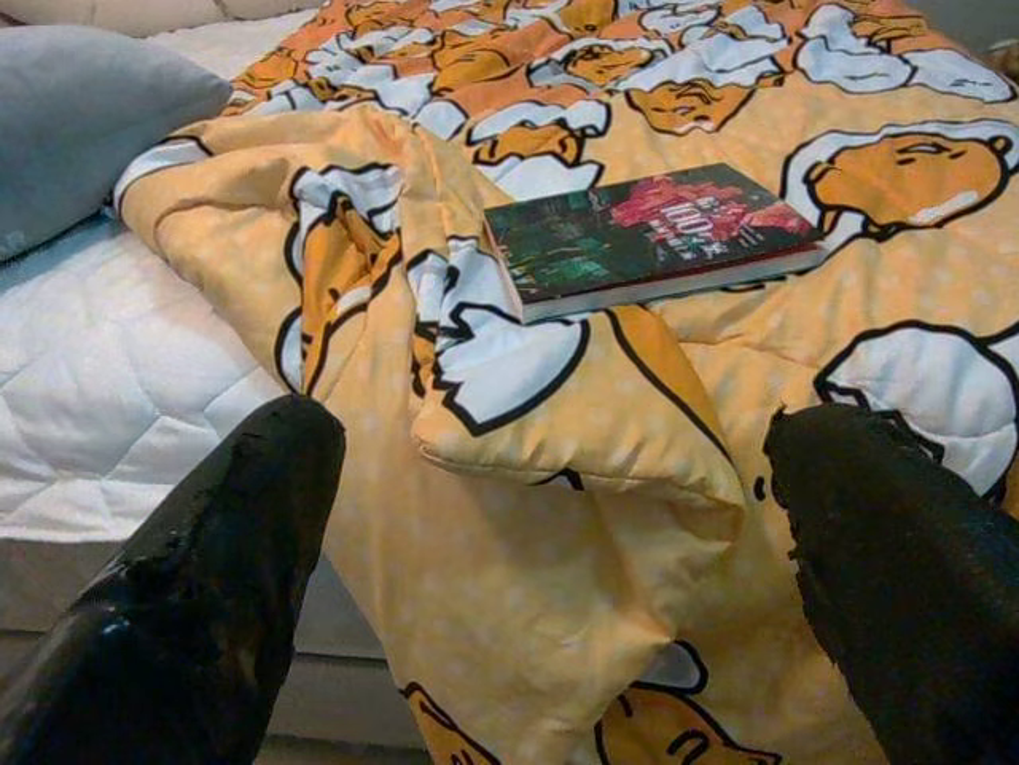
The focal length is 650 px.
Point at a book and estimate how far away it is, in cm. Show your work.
Location: (694, 230)
Edges: (509, 265), (795, 211)
Span in pixels = √((795 − 509)² + (265 − 211)²) = 291 px
Actual span ≈ 19.0 cm
Depth = focal length × actual span / span in pixels = 650 × 19.0 / 291 = 42.4 cm
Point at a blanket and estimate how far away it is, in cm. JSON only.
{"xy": [558, 537], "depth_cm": 35.6}
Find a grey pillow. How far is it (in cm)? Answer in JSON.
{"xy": [89, 96], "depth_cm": 55.4}
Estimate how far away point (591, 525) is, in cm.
35.3
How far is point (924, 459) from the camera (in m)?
0.077
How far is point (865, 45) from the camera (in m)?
0.662
